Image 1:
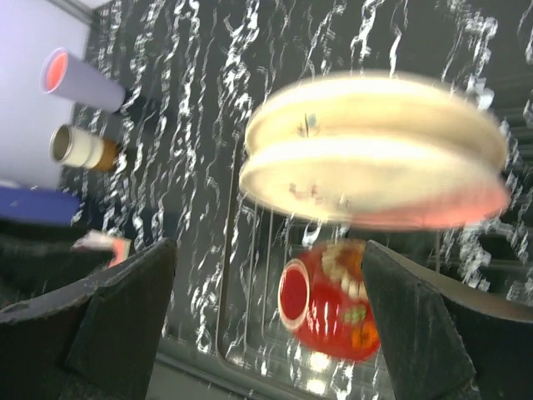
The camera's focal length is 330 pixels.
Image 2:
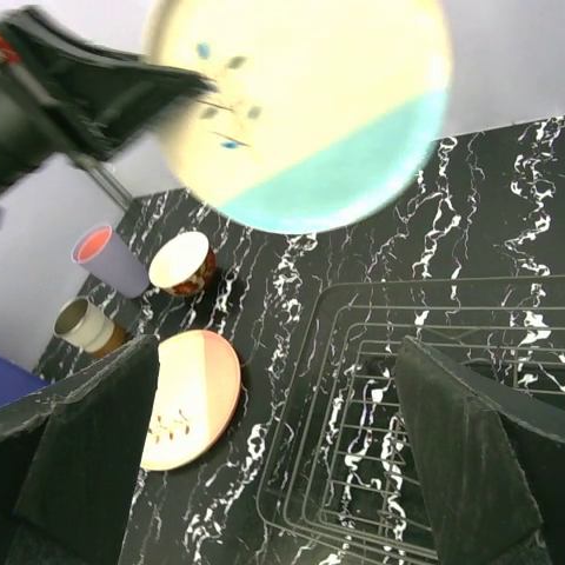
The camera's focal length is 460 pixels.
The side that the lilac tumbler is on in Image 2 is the left.
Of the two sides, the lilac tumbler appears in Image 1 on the left.
